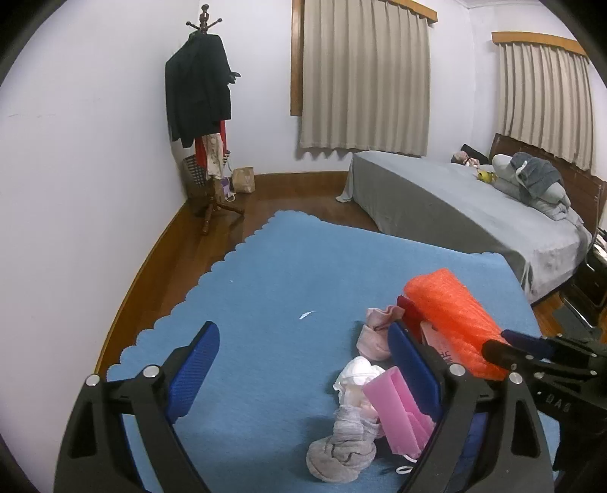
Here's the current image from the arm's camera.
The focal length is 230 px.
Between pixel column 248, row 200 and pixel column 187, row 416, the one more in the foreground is pixel column 187, row 416.
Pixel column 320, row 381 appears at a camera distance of 0.7 ft.
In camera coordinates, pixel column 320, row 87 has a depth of 5.8 ft.
